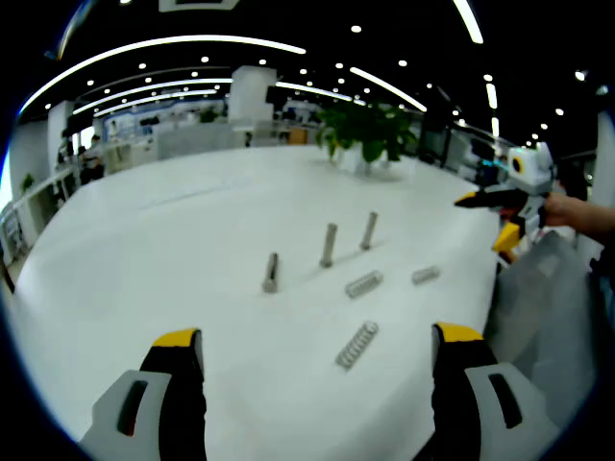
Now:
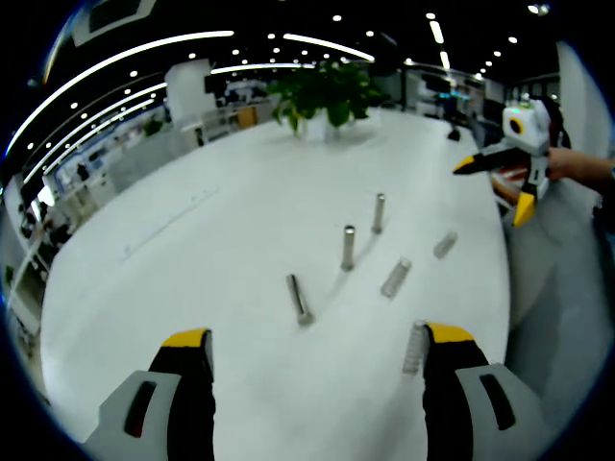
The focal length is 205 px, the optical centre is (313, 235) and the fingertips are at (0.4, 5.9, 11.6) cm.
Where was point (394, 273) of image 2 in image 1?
[363, 279]
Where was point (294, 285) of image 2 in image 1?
[274, 260]
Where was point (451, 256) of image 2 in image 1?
[427, 286]
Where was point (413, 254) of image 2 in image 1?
[389, 272]
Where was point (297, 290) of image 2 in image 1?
[275, 264]
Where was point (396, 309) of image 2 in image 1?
[354, 309]
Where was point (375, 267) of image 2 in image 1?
[349, 272]
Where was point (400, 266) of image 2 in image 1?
[371, 276]
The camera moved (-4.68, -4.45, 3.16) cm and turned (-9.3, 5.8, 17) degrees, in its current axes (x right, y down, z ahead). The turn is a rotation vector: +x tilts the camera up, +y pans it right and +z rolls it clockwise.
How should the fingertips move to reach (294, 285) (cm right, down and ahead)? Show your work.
Same point in image 1: (274, 260)
Lens distortion: small
Corrected for the turn = (274, 260) rotated by (9.3, -5.8, -17) degrees = (257, 241)
Disparity in y = 241 - 285 = -44 px
Pixels from centre = 241 - 235 = 6 px
Depth = (focal length * move down - pixels from centre * move ahead) / disparity = (205 * (-4.45) - 6 * 3.16) / (-44) = (-912.25 - 18.96) / (-44) = -931.21 / (-44) = 21.2 cm
Right of the camera ~ -2.0 cm
Down from the camera ~ 5.4 cm
From the fingertips = (right, down, depth) - fingertips = (-2.0, 5.4, 21.2) - (0.4, 5.9, 11.6) = (-2.4, -0.5, 9.6) cm
Is that point where the fingertips would close? no
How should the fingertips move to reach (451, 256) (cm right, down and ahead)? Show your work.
Same point in image 1: (427, 286)
Lens distortion: too large to triangulate
Depth ~ 22.9 cm
Right of the camera ~ 18.6 cm
Down from the camera ~ 2.9 cm
From the fingertips = (right, down, depth) - fingertips = (18.6, 2.9, 22.9) - (0.4, 5.9, 11.6) = (18.2, -3.0, 11.3) cm
Is that point where the fingertips would close? no
